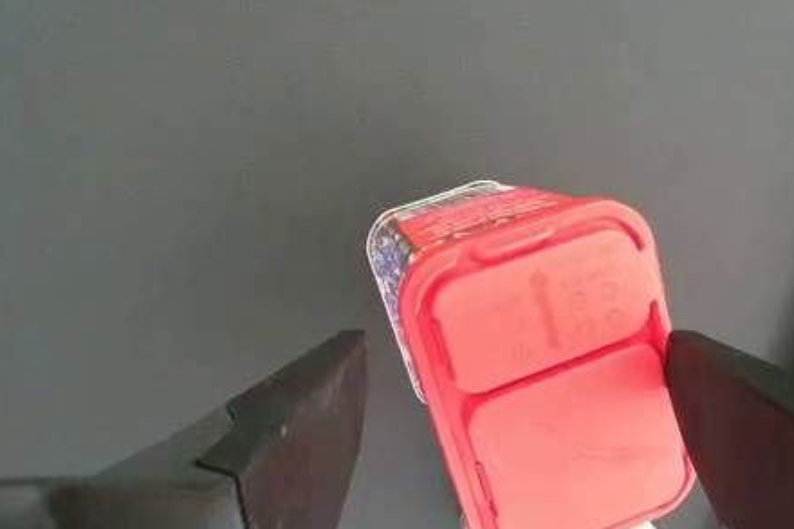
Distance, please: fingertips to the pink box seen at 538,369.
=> 6 millimeters
